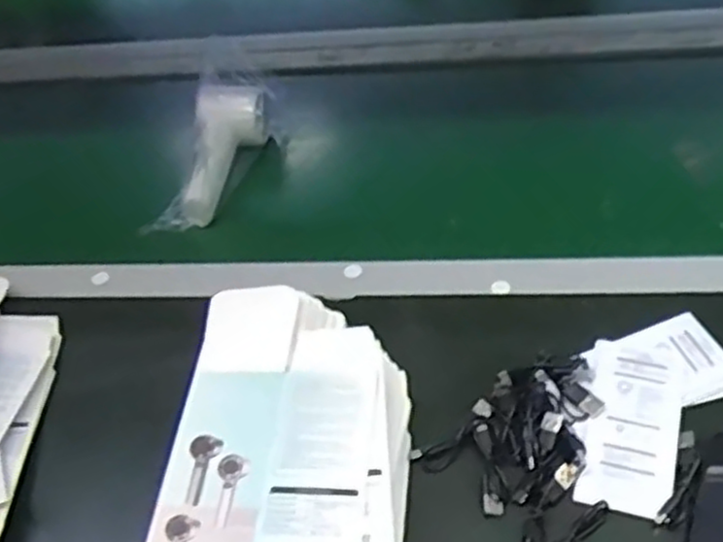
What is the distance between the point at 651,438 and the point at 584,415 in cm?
4.3

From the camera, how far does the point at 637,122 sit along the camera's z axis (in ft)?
2.793

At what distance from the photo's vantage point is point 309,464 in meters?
0.422

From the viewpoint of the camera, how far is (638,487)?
0.452m

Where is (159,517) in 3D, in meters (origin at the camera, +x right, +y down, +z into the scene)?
(-0.110, 0.134, 0.408)

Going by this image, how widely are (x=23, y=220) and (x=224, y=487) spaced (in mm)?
789

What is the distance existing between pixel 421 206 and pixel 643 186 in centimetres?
26.5

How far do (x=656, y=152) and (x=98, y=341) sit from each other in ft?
2.083

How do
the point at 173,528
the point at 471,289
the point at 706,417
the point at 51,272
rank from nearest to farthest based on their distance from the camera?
the point at 173,528, the point at 706,417, the point at 471,289, the point at 51,272

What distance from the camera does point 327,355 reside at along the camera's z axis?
478 millimetres

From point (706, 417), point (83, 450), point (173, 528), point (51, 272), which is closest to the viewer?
point (173, 528)

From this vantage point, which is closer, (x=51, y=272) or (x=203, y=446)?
(x=203, y=446)

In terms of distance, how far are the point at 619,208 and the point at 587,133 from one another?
0.099 meters

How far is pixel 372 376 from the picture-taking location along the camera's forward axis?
46.7cm

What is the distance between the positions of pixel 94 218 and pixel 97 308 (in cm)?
52.4

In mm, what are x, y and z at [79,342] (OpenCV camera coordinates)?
(-221, 56, 596)

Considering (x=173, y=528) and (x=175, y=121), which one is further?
(x=175, y=121)

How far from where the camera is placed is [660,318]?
53.3 cm

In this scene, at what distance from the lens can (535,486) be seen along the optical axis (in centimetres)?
45.9

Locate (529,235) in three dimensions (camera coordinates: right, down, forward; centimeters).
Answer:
(19.8, -4.1, 88.8)

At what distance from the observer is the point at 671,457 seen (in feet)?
1.518

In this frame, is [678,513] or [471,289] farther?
[471,289]

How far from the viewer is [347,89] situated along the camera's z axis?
802mm
